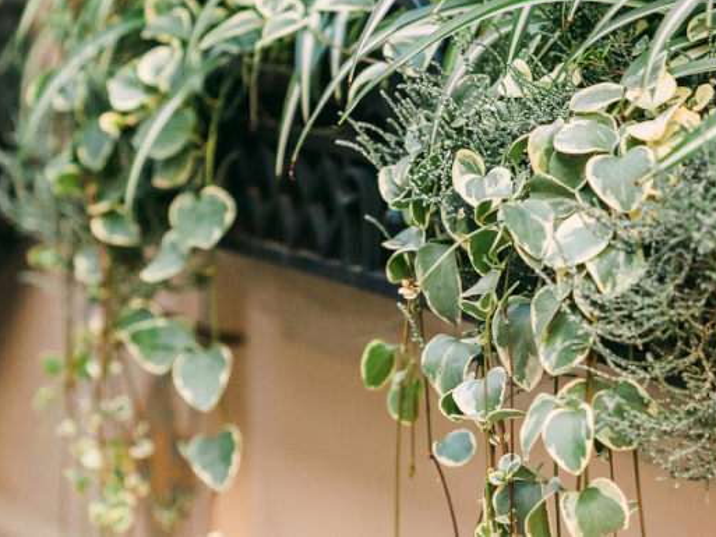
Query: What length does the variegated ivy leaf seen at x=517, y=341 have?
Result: 0.2 feet.
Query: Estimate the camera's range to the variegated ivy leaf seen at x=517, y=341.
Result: 4.1 feet.
